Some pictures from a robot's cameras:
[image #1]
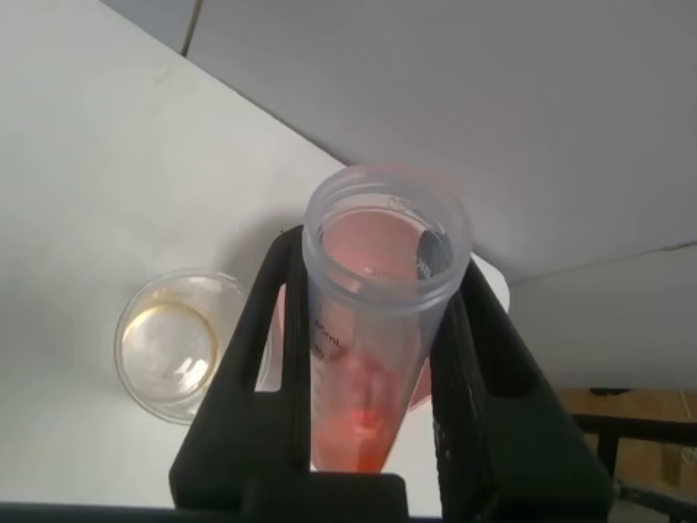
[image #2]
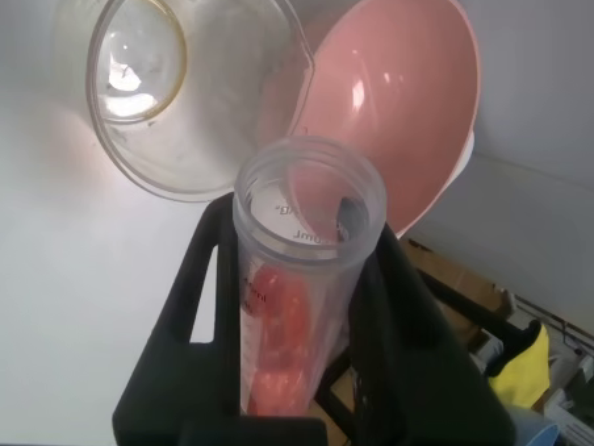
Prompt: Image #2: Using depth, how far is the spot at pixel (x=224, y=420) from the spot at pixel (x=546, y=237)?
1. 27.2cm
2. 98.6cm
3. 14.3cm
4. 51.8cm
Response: 4

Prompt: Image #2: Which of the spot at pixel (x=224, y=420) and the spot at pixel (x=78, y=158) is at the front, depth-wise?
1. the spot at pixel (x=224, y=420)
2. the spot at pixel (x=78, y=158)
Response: 1

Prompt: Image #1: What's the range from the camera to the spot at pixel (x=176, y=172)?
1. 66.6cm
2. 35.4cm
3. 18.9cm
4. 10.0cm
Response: 2

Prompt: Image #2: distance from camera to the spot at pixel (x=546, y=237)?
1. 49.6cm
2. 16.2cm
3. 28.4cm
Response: 1

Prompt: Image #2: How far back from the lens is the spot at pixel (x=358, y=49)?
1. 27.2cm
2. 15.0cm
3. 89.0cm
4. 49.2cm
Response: 1

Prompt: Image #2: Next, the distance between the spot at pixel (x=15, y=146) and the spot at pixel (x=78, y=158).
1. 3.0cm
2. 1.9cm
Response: 1

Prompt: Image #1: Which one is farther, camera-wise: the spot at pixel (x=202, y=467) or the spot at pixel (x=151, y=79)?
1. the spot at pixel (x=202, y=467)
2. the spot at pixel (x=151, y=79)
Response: 2

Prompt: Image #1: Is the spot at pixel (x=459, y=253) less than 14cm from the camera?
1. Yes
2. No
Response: 1

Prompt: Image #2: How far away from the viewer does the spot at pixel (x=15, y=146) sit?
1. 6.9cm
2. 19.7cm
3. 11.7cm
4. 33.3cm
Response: 2

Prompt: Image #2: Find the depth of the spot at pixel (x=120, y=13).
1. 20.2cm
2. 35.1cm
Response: 1

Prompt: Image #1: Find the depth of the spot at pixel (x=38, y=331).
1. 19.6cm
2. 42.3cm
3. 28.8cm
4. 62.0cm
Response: 3

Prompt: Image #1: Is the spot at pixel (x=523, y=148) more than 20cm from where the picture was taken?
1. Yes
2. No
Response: 1

